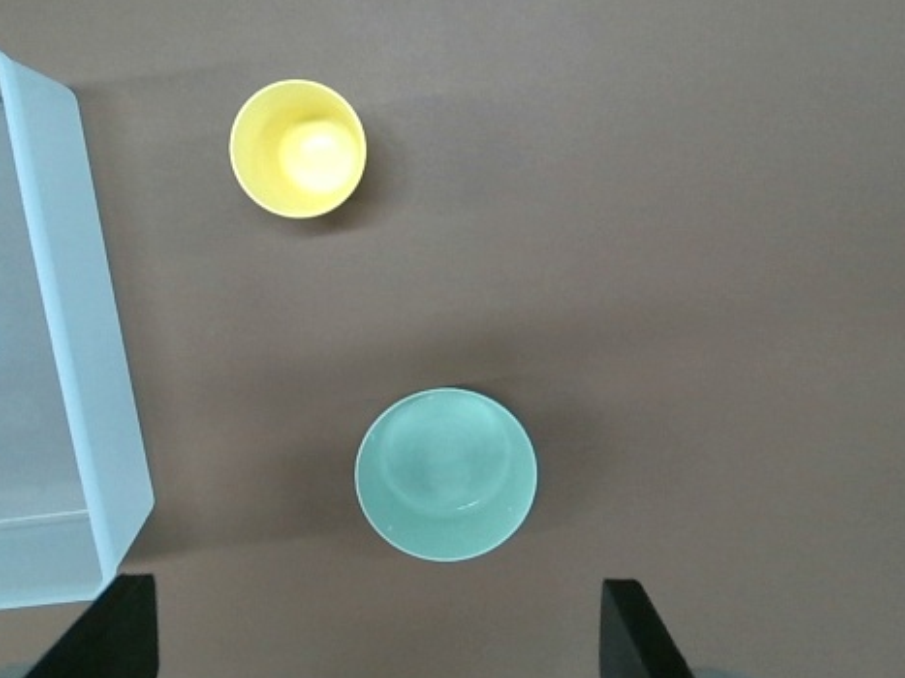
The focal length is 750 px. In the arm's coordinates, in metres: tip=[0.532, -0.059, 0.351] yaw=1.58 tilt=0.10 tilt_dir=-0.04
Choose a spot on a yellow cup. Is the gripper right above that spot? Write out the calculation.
Yellow cup: at (297, 134)
Spot straight below the gripper: (418, 299)
Gap right in the picture ≈ -0.078 m
Gap up in the picture ≈ 0.113 m
Picture right, in the arm's axes = (cos(yaw), sin(yaw)) = (cos(1.58), sin(1.58)) = (-0.009, 1.000)
Picture up, in the arm's axes = (-sin(yaw), cos(yaw)) = (-1.000, -0.009)
Move = gap right * picture right + gap up * picture up = -0.078 * (-0.009, 1.000) + 0.113 * (-1.000, -0.009) = (-0.112, -0.079) m
Goal = tip + move = (0.532, -0.059) + (-0.112, -0.079) = (0.420, -0.138) m
Distance to move = sqrt((-0.112)^2 + (-0.079)^2) = 0.137 m
Lined up (within 0.02 m)? 0.137 >= 0.02, so no
